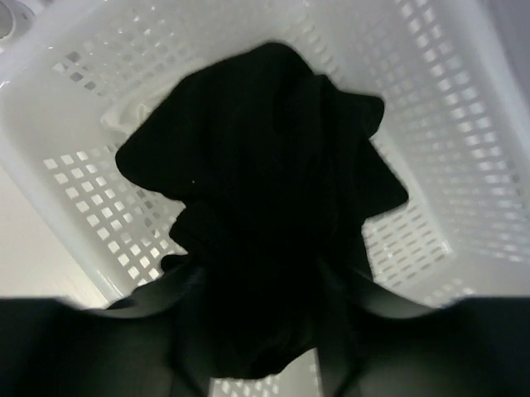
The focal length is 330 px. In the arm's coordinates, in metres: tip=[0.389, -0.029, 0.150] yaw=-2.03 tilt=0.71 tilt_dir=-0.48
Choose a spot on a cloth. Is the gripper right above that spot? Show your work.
Cloth: at (275, 169)
Where the gripper would land: (264, 244)
Error right in the picture ≈ 0.006 m
Error up in the picture ≈ 0.034 m
Picture right, in the arm's axes = (cos(yaw), sin(yaw)) = (cos(-2.03), sin(-2.03)) = (-0.443, -0.896)
Picture up, in the arm's axes = (-sin(yaw), cos(yaw)) = (0.896, -0.443)
Move = error right × picture right + error up × picture up = 0.006 × (-0.443, -0.896) + 0.034 × (0.896, -0.443) = (0.028, -0.020) m
Target = tip + move = (0.389, -0.029) + (0.028, -0.020) = (0.417, -0.049) m
Length of the move = √(0.028² + (-0.020)²) = 0.034 m
Lined up (within 0.02 m)? 0.034 ≥ 0.02, so no
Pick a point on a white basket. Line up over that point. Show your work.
White basket: at (453, 138)
Where the gripper would land: (264, 244)
Error right in the picture ≈ 0.137 m
Error up in the picture ≈ 0.050 m
Picture right, in the arm's axes = (cos(yaw), sin(yaw)) = (cos(-2.03), sin(-2.03)) = (-0.443, -0.896)
Picture up, in the arm's axes = (-sin(yaw), cos(yaw)) = (0.896, -0.443)
Move = error right × picture right + error up × picture up = 0.137 × (-0.443, -0.896) + 0.050 × (0.896, -0.443) = (-0.016, -0.145) m
Target = tip + move = (0.389, -0.029) + (-0.016, -0.145) = (0.373, -0.174) m
Length of the move = √((-0.016)² + (-0.145)²) = 0.146 m
Lined up to begin with (within 0.02 m)? 0.146 ≥ 0.02, so no
